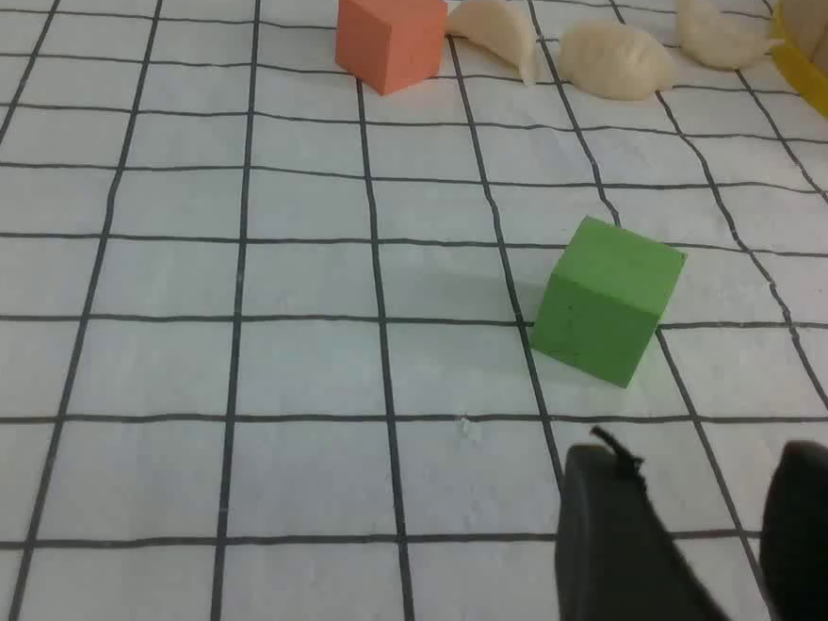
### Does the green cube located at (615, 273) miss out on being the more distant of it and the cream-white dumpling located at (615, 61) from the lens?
Yes

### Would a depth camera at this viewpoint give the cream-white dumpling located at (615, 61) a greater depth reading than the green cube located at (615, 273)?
Yes

